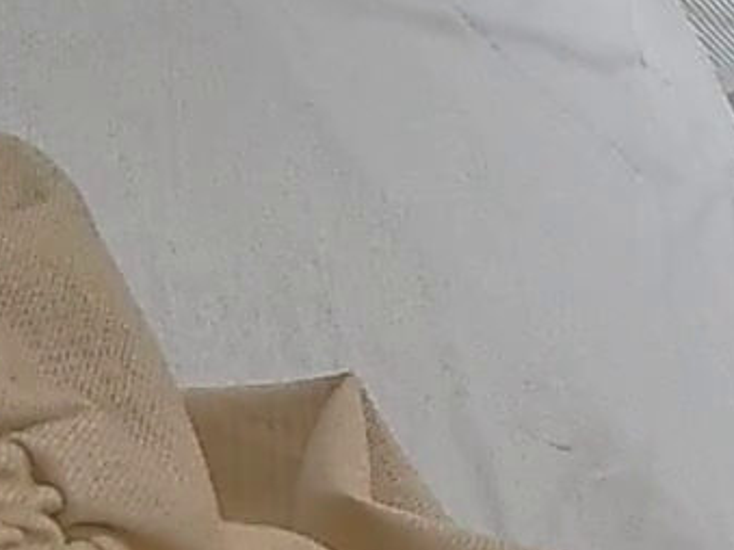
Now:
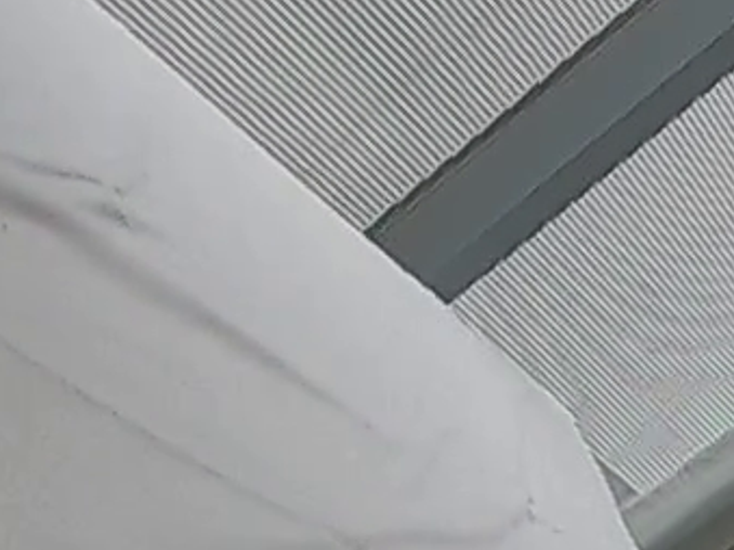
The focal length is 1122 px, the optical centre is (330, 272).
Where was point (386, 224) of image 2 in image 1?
out of view
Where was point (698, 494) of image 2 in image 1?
out of view
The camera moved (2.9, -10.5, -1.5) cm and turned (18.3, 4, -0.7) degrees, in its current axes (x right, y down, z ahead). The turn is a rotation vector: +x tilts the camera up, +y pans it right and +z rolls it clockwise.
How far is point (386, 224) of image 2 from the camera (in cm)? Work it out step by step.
In image 1: out of view, so can't triangulate
Depth ≈ 160.7 cm
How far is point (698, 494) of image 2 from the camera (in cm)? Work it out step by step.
In image 1: out of view, so can't triangulate
Depth ≈ 184.6 cm
